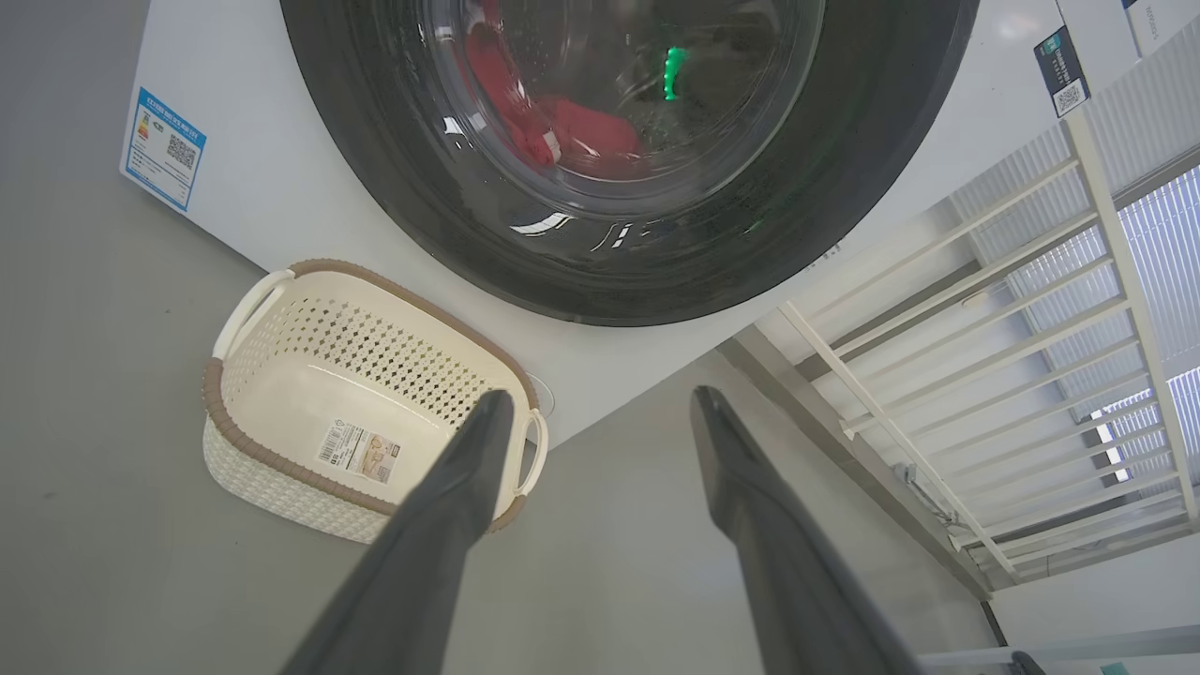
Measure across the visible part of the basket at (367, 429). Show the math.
Real size ≈ 23.9 cm
Edges: (321, 531), (427, 302)
Size in pixels = √((427 - 321)² + (531 - 302)²) = 252 px
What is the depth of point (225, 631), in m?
0.341
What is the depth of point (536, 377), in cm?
56.6
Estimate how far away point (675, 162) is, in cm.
43.2
